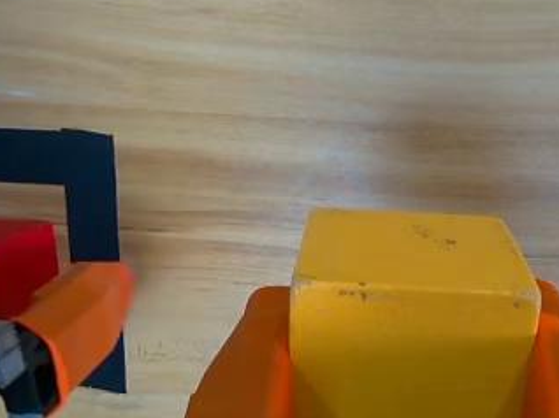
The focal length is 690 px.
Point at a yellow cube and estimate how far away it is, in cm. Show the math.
Location: (413, 304)
Opposite edges: (291, 338), (530, 350)
Apparent size = √((530 − 291)² + (350 − 338)²) = 239 px
Physical size ≈ 4.1 cm
Distance = focal length × physical size ÷ apparent size = 690 × 4.1 ÷ 239 = 11.8 cm
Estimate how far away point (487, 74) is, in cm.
22.5
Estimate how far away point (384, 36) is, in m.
0.23
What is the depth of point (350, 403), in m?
0.12
